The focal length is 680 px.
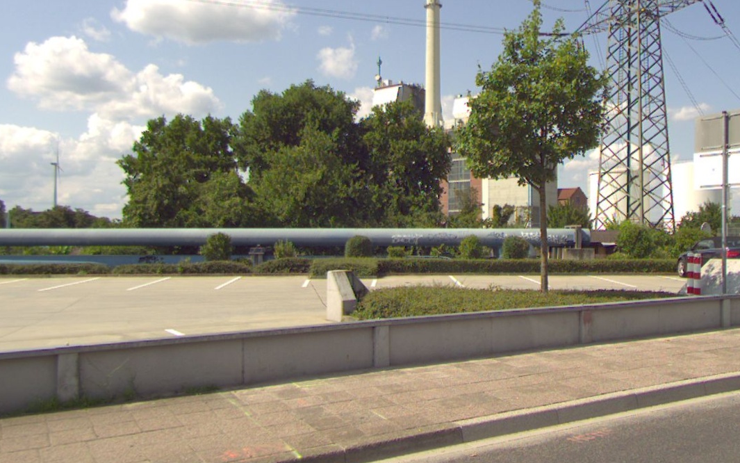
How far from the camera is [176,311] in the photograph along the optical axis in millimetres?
13037

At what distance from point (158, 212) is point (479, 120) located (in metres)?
33.9

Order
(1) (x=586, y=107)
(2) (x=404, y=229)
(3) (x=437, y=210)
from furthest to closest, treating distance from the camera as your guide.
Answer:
(3) (x=437, y=210), (2) (x=404, y=229), (1) (x=586, y=107)

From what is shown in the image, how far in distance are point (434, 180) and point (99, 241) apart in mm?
35695

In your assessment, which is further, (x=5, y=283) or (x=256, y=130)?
(x=256, y=130)

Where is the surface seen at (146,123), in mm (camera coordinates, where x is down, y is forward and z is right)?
(-11891, 79045, -25395)

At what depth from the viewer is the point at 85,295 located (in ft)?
55.5

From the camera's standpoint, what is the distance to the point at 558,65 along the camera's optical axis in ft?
32.8

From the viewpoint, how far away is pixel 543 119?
413 inches

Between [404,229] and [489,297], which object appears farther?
[404,229]

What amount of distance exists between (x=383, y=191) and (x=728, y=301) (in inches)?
2201

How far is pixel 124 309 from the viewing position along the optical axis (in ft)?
44.9

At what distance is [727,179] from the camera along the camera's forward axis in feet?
35.6

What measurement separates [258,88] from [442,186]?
71.8ft

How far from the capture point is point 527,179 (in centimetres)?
1064

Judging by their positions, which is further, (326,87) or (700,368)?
(326,87)

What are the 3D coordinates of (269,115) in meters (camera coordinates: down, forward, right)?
(-10.54, 64.94, -9.42)

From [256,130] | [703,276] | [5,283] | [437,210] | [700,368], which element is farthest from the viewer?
[256,130]

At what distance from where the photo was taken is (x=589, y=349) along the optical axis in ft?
26.0

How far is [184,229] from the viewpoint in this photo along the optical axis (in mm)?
37346

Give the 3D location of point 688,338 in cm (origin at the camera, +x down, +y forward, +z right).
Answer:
(132, 868, 410)

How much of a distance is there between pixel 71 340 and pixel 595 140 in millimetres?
8173

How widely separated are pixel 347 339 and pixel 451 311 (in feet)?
4.20
